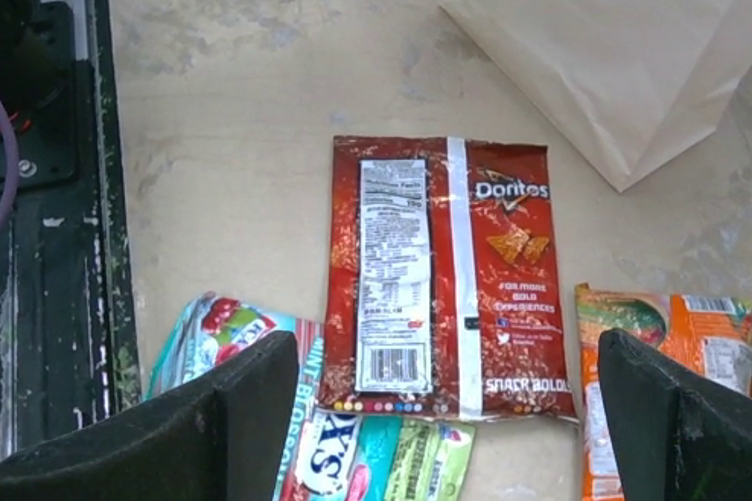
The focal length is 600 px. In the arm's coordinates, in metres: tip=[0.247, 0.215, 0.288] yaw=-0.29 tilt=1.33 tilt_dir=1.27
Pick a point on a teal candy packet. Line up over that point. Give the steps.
Teal candy packet: pixel (312, 437)
Spot straight below the gripper: (435, 475)
Error right in the image ≈ -0.078 m
Error up in the image ≈ 0.021 m
Image right, in the arm's axes = (cos(yaw), sin(yaw)) = (cos(-0.29), sin(-0.29)) = (0.958, -0.286)
Image up, in the arm's axes = (-sin(yaw), cos(yaw)) = (0.286, 0.958)
Move = error right * image right + error up * image up = -0.078 * (0.958, -0.286) + 0.021 * (0.286, 0.958) = (-0.069, 0.042) m
Target = tip + move = (0.247, 0.215) + (-0.069, 0.042) = (0.178, 0.257) m
Distance to move = sqrt((-0.069)^2 + 0.042^2) = 0.081 m
Lined up before the move (within 0.02 m)? 0.081 >= 0.02, so no
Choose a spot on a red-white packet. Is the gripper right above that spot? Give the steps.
Red-white packet: pixel (449, 277)
Spot straight below the gripper: (435, 475)
Error right in the image ≈ 0.009 m
Error up in the image ≈ 0.136 m
Image right, in the arm's axes = (cos(yaw), sin(yaw)) = (cos(-0.29), sin(-0.29)) = (0.958, -0.286)
Image up, in the arm's axes = (-sin(yaw), cos(yaw)) = (0.286, 0.958)
Move = error right * image right + error up * image up = 0.009 * (0.958, -0.286) + 0.136 * (0.286, 0.958) = (0.048, 0.128) m
Target = tip + move = (0.247, 0.215) + (0.048, 0.128) = (0.295, 0.343) m
Distance to move = sqrt(0.048^2 + 0.128^2) = 0.137 m
Lined up (within 0.02 m)? 0.137 >= 0.02, so no
